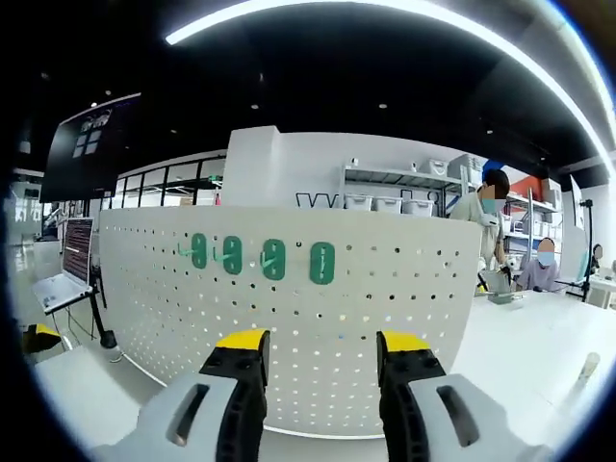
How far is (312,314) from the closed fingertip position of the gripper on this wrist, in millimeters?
91

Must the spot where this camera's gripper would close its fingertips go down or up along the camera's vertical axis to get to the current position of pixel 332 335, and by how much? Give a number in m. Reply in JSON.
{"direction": "down", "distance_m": 0.056}

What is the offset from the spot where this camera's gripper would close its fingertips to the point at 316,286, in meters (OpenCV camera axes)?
(-0.013, -0.003, 0.082)

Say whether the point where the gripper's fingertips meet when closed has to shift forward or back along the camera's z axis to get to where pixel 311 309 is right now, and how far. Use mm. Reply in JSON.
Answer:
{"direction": "forward", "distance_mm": 84}

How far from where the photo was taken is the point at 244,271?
21.7 cm

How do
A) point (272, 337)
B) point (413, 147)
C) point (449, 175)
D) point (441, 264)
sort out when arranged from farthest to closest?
point (413, 147) → point (449, 175) → point (272, 337) → point (441, 264)

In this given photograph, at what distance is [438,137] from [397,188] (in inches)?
42.24

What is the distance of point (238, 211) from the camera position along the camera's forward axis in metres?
0.215

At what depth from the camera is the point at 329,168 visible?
2.634 m

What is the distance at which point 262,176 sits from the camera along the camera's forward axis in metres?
2.541

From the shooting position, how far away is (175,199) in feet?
11.719

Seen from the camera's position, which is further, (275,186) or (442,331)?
(275,186)

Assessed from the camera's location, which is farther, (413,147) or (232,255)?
(413,147)

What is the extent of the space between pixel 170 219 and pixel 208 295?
0.117m

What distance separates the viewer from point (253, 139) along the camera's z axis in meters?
2.574

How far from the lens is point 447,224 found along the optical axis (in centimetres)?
19.5

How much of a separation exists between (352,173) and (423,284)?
85.79 inches

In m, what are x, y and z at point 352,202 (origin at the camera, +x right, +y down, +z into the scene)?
(0.364, -0.352, 2.084)

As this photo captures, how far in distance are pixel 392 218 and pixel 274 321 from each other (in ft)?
0.565

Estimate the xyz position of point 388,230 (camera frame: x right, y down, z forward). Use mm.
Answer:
(73, -6, 201)

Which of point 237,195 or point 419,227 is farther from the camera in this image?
point 237,195

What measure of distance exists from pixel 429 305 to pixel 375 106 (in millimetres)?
2622

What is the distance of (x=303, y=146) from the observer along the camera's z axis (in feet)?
8.827

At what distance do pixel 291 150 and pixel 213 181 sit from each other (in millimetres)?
1691

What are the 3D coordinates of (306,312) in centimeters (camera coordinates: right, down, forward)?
(-1.2, 8.3, 21.2)

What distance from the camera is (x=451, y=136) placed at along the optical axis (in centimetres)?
223.8

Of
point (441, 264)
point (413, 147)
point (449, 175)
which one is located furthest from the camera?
point (413, 147)
